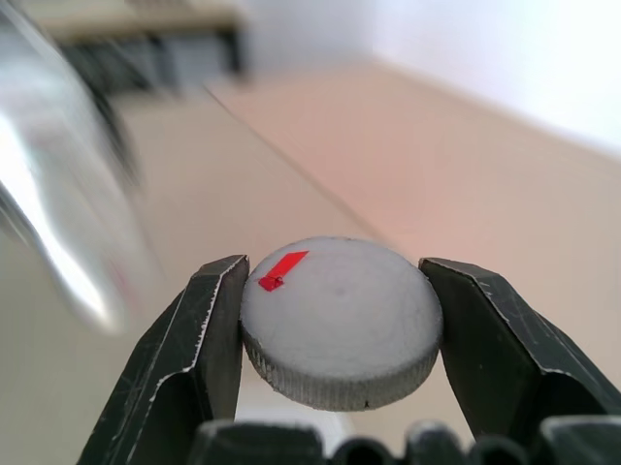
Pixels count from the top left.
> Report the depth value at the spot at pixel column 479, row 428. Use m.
0.072 meters
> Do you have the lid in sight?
yes
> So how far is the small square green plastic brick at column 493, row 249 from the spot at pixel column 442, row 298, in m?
no small square green plastic brick in this image
